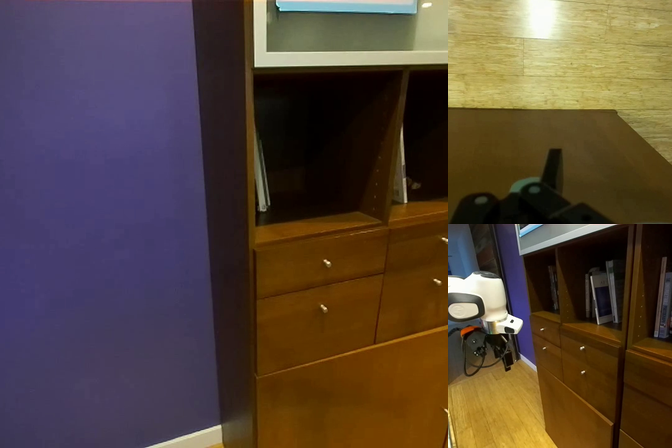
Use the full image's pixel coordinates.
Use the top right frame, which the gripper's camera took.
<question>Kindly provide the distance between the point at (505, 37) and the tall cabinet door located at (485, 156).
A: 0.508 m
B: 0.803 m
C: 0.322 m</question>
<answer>A: 0.508 m</answer>
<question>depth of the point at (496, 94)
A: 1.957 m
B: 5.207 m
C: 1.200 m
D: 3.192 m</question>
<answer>C: 1.200 m</answer>
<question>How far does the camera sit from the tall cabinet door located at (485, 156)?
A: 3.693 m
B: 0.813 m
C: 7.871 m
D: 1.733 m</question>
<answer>B: 0.813 m</answer>
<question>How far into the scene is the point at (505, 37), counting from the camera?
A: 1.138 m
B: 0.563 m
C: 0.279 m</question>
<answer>A: 1.138 m</answer>
